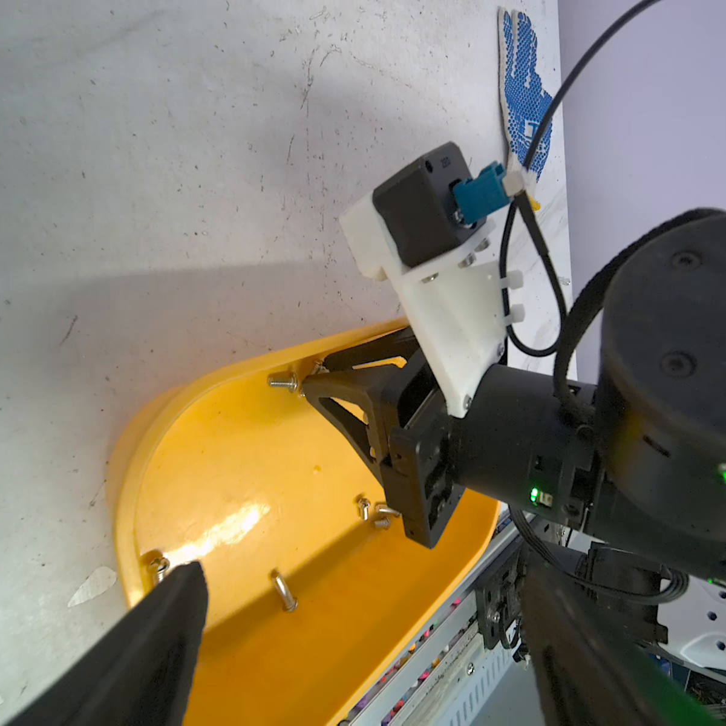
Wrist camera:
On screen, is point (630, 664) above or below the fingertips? Point (630, 664) appears below the fingertips in the image.
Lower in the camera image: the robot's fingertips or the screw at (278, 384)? The robot's fingertips are lower in the camera image.
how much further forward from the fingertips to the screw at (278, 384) The along-axis distance from the fingertips to the screw at (278, 384) works out to 14.5 cm.
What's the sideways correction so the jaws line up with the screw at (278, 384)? Lining my fingers up with the screw at (278, 384) takes a sideways move of 5.4 cm left.
